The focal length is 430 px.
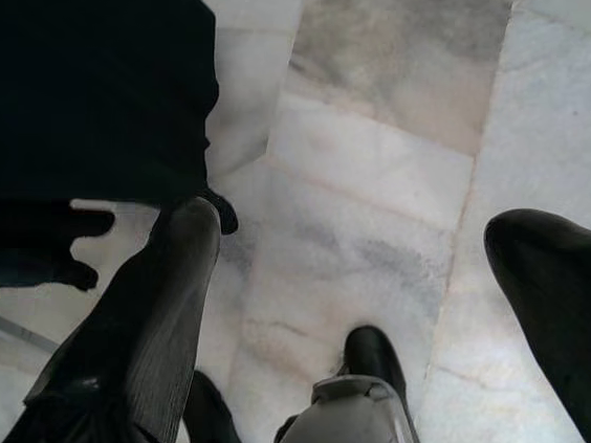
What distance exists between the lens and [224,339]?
62.4 cm

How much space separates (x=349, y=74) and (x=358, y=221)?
0.711ft

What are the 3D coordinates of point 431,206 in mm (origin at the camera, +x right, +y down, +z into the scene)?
(186, -20, 586)

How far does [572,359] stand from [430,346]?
53.3cm

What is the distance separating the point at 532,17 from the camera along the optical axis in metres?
0.582

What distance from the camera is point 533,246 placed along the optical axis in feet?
0.279

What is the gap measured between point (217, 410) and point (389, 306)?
292mm

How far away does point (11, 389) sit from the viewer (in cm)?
68.5

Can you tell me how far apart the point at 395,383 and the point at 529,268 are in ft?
1.640

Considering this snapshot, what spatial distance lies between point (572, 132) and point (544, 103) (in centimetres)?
5.3

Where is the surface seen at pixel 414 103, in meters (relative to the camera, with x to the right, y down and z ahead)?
(0.168, -0.167, 0.602)

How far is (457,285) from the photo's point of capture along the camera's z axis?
0.572 meters

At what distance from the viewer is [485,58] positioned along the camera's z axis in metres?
0.589

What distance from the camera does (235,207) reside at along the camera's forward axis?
64.0cm

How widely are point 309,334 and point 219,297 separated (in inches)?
5.69

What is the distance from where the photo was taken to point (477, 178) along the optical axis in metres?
0.578

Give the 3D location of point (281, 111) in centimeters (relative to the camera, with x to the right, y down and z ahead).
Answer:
(-2.1, -16.6, 64.2)

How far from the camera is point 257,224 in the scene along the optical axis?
0.631 m
